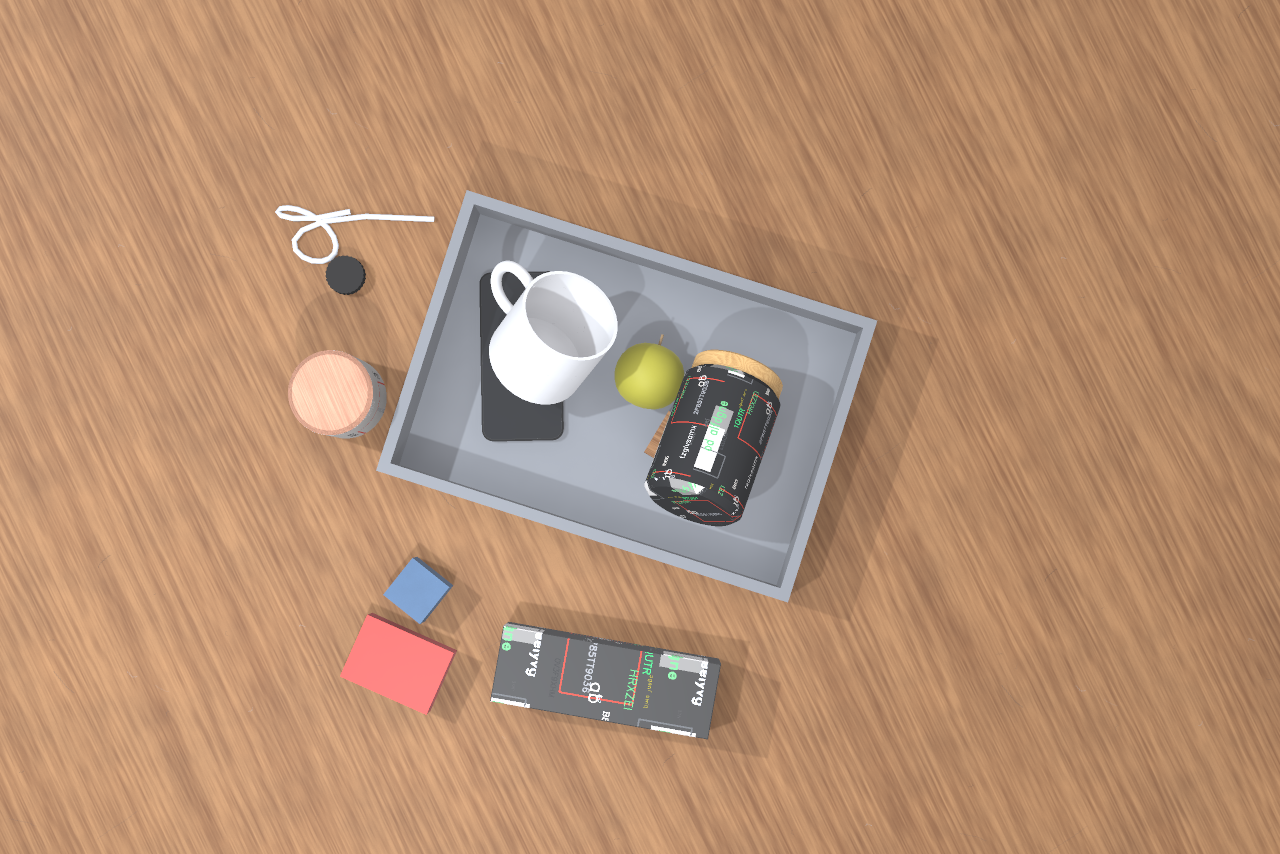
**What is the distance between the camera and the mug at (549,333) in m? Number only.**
2.10

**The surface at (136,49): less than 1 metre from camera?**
Nope.

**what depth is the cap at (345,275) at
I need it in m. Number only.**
2.11

